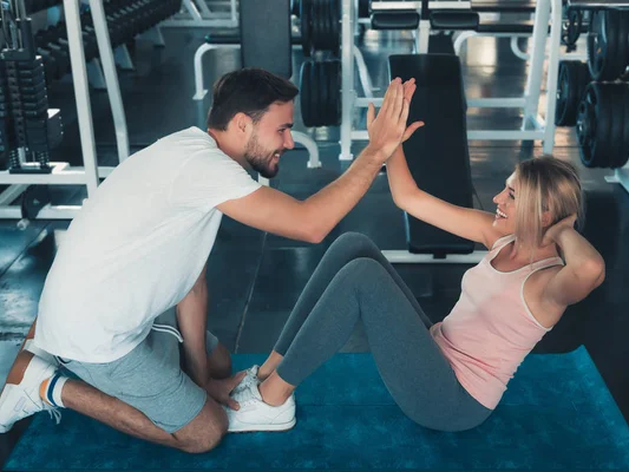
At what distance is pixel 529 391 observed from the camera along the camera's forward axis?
2.29 meters

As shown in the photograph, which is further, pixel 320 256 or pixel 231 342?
pixel 320 256

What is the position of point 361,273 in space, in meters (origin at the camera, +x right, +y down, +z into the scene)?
(0.10, 0.08, 1.78)

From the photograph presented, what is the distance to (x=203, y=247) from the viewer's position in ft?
6.08

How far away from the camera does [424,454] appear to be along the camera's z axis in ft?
6.63

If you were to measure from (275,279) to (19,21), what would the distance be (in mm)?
1450

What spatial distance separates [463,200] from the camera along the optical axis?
321 cm

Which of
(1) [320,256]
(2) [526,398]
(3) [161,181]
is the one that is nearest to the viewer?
(3) [161,181]

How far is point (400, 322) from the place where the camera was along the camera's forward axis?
180cm

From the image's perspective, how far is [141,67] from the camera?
645 centimetres

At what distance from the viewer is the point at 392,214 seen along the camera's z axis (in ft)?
12.2

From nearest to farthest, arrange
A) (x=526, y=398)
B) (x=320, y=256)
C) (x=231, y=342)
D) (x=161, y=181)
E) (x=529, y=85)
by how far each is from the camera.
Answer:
(x=161, y=181)
(x=526, y=398)
(x=231, y=342)
(x=320, y=256)
(x=529, y=85)

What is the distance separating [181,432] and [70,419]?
1.30 feet

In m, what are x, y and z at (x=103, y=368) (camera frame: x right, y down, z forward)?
(-0.49, 0.31, 1.90)

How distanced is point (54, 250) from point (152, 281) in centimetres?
173

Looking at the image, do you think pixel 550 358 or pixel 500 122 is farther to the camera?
pixel 500 122

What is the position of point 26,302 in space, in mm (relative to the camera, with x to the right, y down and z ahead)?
(-1045, 242, 2954)

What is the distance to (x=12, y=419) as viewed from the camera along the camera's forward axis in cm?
212

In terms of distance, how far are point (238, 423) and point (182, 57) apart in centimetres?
517

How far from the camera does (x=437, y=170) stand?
10.8 feet

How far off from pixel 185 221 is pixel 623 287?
1937 millimetres

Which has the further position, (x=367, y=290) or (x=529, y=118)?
(x=529, y=118)

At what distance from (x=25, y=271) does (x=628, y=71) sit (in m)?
2.91
